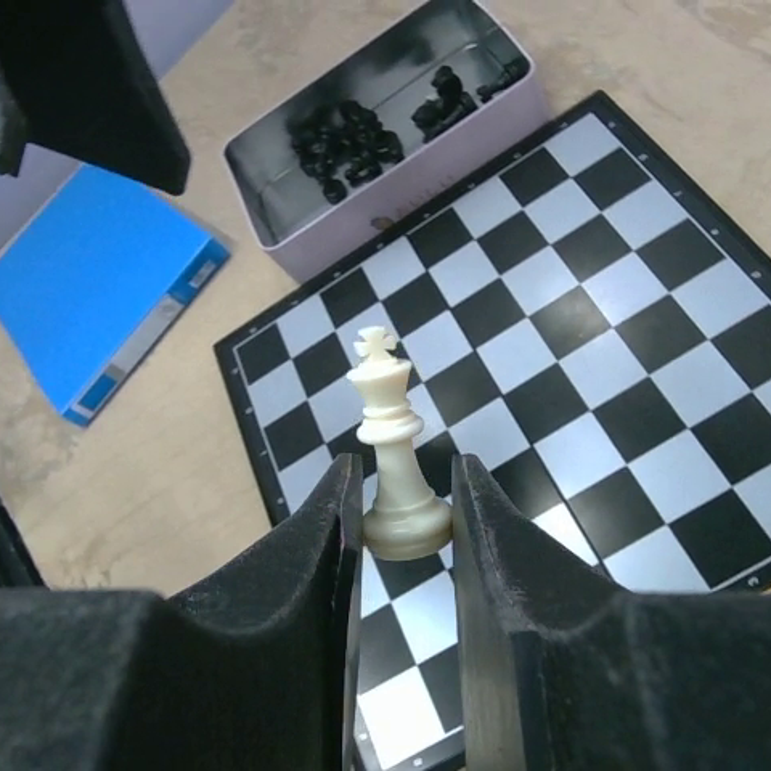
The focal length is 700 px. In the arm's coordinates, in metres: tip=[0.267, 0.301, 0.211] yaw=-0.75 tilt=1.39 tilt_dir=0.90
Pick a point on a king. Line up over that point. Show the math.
King: at (410, 514)
Going straight down, the gripper lands at: (408, 468)
Gap right in the picture ≈ 0.004 m
Gap up in the picture ≈ -0.014 m
Picture right, in the arm's axes = (cos(yaw), sin(yaw)) = (cos(-0.75), sin(-0.75)) = (0.732, -0.682)
Picture up, in the arm's axes = (-sin(yaw), cos(yaw)) = (0.682, 0.732)
Move = gap right * picture right + gap up * picture up = 0.004 * (0.732, -0.682) + (-0.014) * (0.682, 0.732) = (-0.007, -0.013) m
Goal = tip + move = (0.267, 0.301) + (-0.007, -0.013) = (0.260, 0.288) m
Distance to move = sqrt((-0.007)^2 + (-0.013)^2) = 0.015 m
Already lined up (within 0.02 m)? 0.015 < 0.02, so yes
